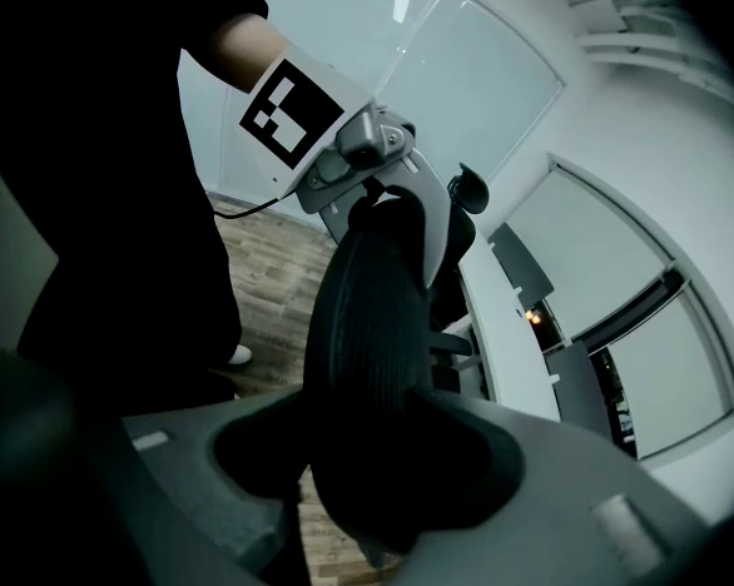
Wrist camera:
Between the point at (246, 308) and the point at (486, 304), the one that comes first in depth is the point at (486, 304).
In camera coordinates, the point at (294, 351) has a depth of 1.13 meters.
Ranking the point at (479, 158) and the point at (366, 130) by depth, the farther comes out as the point at (479, 158).
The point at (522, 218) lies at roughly 1.41 meters from the camera.
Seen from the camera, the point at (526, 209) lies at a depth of 1.38 meters.
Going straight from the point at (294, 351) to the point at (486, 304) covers 1.15 meters.
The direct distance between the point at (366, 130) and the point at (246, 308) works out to 1.34 meters.
